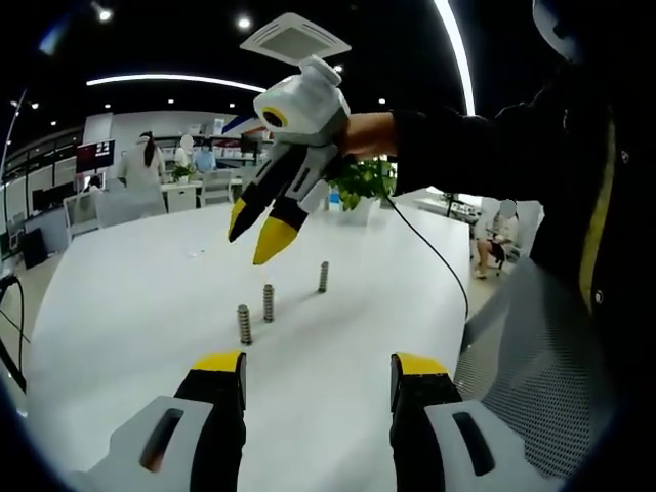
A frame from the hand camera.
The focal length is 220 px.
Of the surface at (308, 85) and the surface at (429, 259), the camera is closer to the surface at (308, 85).
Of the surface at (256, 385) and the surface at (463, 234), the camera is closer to the surface at (256, 385).
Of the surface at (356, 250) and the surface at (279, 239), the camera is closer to the surface at (279, 239).
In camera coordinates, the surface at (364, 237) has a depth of 77.0 cm.
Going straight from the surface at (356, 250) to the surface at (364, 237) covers 16.1 cm.
